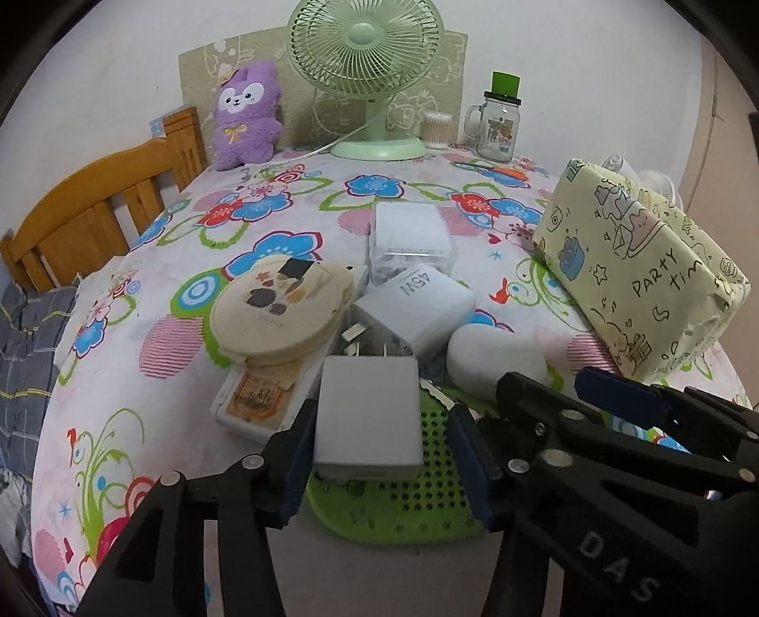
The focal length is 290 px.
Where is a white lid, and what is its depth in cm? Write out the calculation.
Pixel: (408, 237)
Edge pixels: (369, 244), (451, 240)
Apparent size = √((451 − 369)² + (244 − 240)²) = 82 px
Real size ≈ 5.6 cm
Depth = focal length × real size ÷ apparent size = 290 × 5.6 ÷ 82 = 19.8 cm
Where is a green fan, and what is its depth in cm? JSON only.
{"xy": [375, 95], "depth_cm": 32.1}
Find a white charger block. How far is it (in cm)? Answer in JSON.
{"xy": [367, 417], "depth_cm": 10.1}
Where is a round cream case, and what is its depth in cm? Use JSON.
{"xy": [280, 309], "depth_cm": 14.0}
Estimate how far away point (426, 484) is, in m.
0.11
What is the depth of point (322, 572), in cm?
8.7
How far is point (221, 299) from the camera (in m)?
0.15
